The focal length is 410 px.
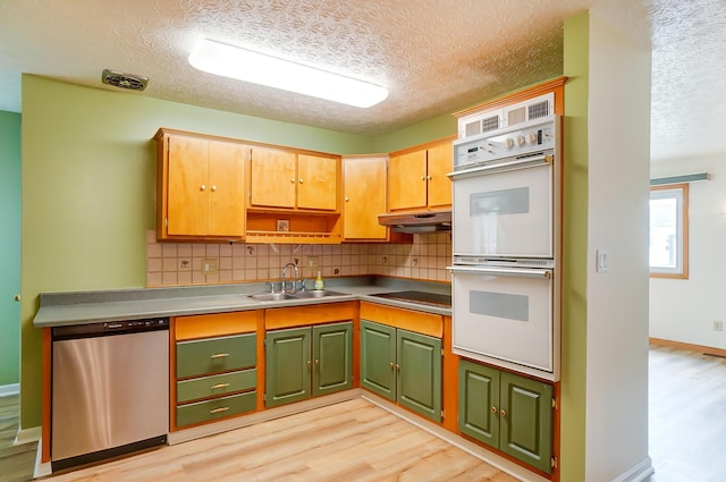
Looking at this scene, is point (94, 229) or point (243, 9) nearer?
point (243, 9)

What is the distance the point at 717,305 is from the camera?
16.5ft

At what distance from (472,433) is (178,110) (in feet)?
10.8

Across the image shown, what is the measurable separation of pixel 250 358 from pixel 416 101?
2.42 meters

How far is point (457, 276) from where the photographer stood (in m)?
2.63

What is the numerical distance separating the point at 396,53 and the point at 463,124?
61cm

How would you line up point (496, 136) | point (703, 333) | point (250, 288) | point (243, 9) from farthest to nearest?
point (703, 333) → point (250, 288) → point (496, 136) → point (243, 9)

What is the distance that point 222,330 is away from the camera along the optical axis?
9.66ft

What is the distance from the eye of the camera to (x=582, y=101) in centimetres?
207

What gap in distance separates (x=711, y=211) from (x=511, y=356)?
455cm

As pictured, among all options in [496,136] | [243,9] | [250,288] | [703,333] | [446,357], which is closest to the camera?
[243,9]

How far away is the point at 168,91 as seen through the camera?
3.12m

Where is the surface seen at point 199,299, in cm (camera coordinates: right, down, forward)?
(-130, 47, 325)

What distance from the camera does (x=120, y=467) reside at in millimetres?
2467

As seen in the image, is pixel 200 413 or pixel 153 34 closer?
pixel 153 34

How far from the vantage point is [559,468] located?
2.14 m

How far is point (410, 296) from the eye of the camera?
3555 mm

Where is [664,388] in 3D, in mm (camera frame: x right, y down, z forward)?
(2899, 1419, 3939)

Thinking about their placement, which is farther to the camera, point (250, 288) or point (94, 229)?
point (250, 288)

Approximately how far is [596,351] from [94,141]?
11.8ft

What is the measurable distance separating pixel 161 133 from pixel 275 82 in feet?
3.28

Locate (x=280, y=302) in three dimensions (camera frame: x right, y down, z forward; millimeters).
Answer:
(-634, 472, 3156)

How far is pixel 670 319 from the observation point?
17.9 ft
